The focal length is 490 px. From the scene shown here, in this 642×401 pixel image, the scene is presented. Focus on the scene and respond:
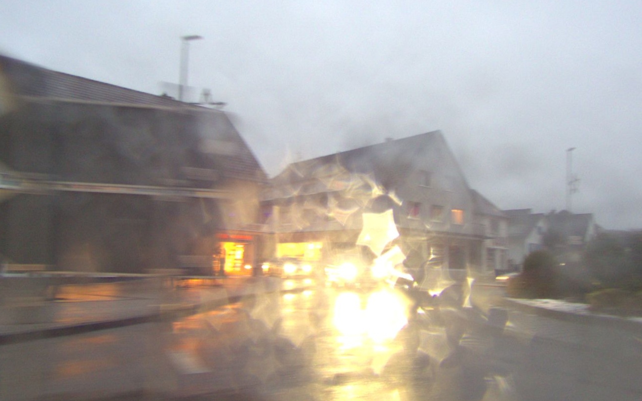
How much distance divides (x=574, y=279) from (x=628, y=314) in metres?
3.75

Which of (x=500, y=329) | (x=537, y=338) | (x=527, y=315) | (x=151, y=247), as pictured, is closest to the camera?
(x=151, y=247)

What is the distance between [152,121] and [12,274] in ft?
3.61

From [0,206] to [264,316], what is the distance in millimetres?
7814

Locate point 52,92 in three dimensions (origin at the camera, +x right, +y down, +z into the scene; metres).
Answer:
(-1.47, -0.56, 2.68)

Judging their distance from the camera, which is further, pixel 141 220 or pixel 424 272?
pixel 424 272

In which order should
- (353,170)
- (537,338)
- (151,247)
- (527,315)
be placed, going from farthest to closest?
(353,170) → (527,315) → (537,338) → (151,247)

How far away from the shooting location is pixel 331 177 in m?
46.8

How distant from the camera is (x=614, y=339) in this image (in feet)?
25.8

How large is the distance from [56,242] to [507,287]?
1408cm

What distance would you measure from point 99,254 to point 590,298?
36.6 ft

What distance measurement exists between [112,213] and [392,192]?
127 feet

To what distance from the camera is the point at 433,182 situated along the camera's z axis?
142 ft

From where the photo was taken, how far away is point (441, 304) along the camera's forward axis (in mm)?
12094

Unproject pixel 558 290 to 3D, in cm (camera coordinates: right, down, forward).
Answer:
(653, 240, 1340)

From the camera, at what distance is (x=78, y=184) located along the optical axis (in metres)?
2.67

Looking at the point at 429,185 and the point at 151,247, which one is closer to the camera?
the point at 151,247

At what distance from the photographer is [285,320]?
9.37m

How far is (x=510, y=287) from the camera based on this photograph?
14475 mm

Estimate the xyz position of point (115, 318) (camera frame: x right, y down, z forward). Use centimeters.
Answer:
(-400, 220, 923)

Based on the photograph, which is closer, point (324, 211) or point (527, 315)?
point (527, 315)

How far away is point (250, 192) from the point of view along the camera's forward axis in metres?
32.1

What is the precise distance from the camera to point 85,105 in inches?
106
